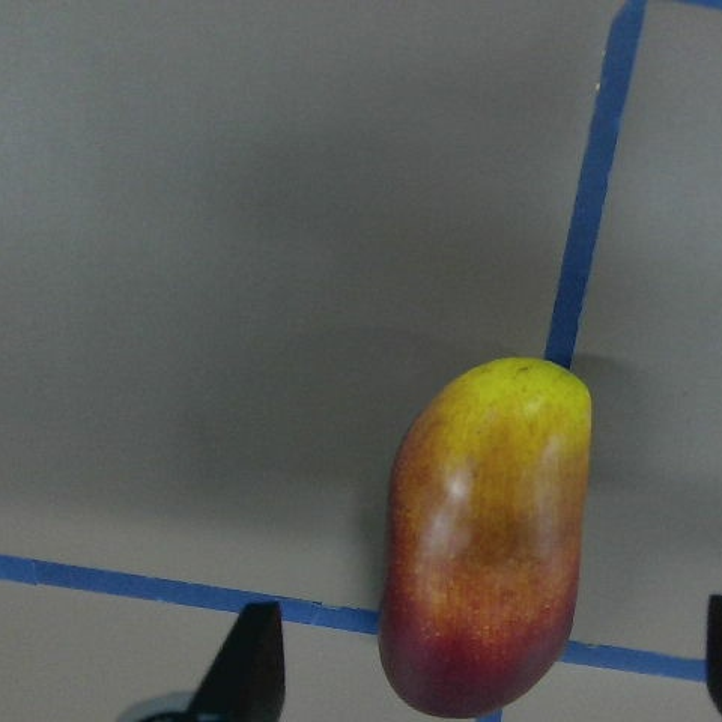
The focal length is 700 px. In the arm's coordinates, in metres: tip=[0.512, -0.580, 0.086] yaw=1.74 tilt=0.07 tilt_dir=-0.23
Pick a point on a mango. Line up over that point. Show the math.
Mango: pixel (489, 470)
Spot straight below the gripper: (484, 550)
Offset right in the picture ≈ 0.002 m
Offset up in the picture ≈ 0.021 m
Picture right, in the arm's axes = (cos(yaw), sin(yaw)) = (cos(1.74), sin(1.74)) = (-0.168, 0.986)
Picture up, in the arm's axes = (-sin(yaw), cos(yaw)) = (-0.986, -0.168)
Move = offset right · picture right + offset up · picture up = 0.002 · (-0.168, 0.986) + 0.021 · (-0.986, -0.168) = (-0.021, -0.002) m
Goal = tip + move = (0.512, -0.580) + (-0.021, -0.002) = (0.491, -0.582) m
Distance to move = √((-0.021)² + (-0.002)²) = 0.021 m
Already lined up (within 0.02 m)? 0.021 ≥ 0.02, so no
